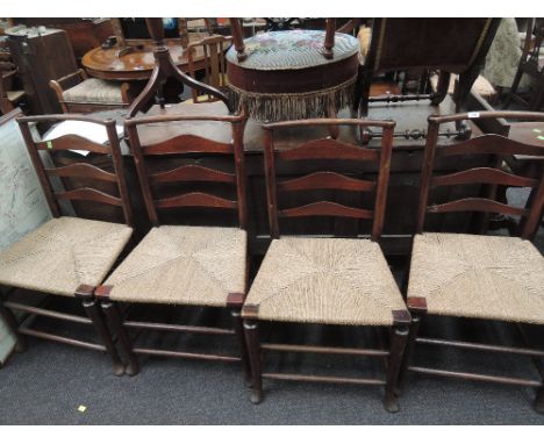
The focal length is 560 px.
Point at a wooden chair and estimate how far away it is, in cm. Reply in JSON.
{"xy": [326, 260], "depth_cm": 192.2}
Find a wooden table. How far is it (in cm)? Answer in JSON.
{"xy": [136, 61], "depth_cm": 361.3}
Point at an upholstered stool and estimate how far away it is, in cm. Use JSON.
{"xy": [293, 74], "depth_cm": 195.3}
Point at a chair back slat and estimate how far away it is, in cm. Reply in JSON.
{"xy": [328, 176], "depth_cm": 194.3}
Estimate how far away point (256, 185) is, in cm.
219.1
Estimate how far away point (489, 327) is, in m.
2.228
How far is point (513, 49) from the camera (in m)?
3.721
